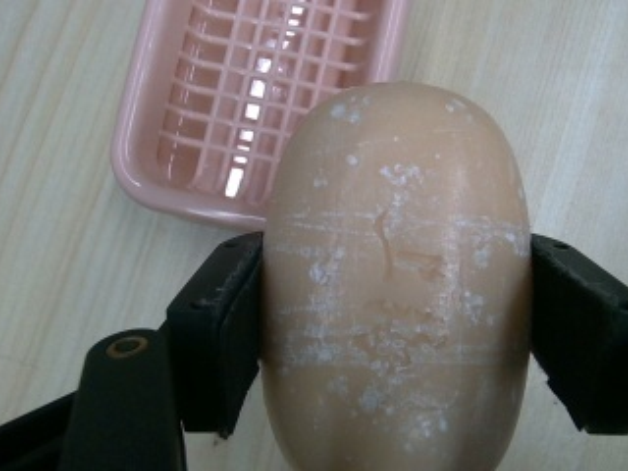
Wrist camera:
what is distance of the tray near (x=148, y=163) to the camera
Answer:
151 mm
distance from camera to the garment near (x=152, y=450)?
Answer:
No garment in view, so I can't say.
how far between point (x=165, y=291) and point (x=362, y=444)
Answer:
122 mm
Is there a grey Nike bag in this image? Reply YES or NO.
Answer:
NO
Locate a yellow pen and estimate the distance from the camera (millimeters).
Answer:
This photo doesn't show any yellow pen.
